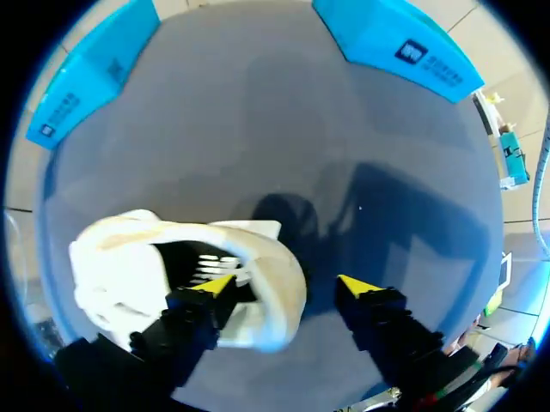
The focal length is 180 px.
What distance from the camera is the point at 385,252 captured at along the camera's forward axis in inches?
7.94

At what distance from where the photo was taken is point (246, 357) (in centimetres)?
17.2

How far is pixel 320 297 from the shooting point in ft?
0.618

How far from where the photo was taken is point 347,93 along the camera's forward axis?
0.208 m

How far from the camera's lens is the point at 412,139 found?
0.219 meters

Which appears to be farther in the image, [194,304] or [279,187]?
[279,187]

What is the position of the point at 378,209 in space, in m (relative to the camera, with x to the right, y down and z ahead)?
(0.112, -0.002, 0.203)

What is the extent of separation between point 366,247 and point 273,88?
23.0 centimetres

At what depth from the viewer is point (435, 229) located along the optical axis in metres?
0.216

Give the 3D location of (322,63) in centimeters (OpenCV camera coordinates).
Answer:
(5.5, -23.0, 20.7)

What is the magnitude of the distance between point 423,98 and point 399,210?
267mm

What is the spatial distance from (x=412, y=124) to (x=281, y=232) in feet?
0.896

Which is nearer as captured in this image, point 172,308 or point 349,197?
point 172,308

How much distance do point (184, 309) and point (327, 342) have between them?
0.657 ft

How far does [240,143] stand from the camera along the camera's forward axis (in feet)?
0.609

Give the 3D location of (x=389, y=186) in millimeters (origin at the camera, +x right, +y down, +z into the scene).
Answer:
(133, -32, 207)

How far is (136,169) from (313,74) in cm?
27.3

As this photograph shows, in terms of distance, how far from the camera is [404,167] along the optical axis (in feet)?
0.697

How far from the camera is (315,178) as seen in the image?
0.637 feet

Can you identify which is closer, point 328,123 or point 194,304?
point 194,304

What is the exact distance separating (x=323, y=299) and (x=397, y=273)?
0.110 m
